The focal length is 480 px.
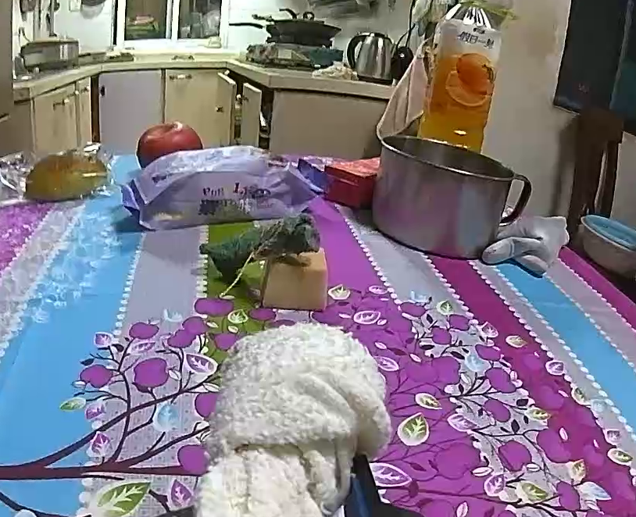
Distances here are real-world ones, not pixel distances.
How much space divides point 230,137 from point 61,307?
1.807 meters

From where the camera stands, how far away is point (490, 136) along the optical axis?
5.063ft

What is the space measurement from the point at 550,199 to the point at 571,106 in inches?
15.11

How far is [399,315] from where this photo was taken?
1.142 ft

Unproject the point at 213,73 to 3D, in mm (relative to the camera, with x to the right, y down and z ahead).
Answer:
(-623, -1186, 2817)

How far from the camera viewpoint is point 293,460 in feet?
0.308

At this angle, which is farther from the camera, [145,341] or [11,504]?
[145,341]

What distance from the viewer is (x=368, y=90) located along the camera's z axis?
1648 mm

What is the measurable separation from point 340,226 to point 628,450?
0.339m

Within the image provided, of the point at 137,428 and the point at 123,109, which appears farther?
the point at 123,109

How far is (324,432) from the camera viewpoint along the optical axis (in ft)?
0.319

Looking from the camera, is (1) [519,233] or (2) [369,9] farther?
(2) [369,9]

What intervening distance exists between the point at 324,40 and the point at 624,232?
1.568 meters

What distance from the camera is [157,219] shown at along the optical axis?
425 millimetres

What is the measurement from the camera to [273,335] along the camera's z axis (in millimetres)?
116

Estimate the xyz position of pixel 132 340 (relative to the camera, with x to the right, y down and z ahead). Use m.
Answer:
(-0.115, 0.048, 0.279)

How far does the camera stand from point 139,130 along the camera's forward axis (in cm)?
285.3

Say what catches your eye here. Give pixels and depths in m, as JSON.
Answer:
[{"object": "juice bottle", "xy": [464, 79], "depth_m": 0.568}, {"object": "apple", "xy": [169, 141], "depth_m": 0.535}, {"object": "white knotted towel", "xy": [286, 436], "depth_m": 0.095}, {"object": "small tan block", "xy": [295, 281], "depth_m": 0.327}, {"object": "purple packet", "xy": [219, 194], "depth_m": 0.439}, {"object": "steel pot", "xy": [441, 208], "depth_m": 0.440}]
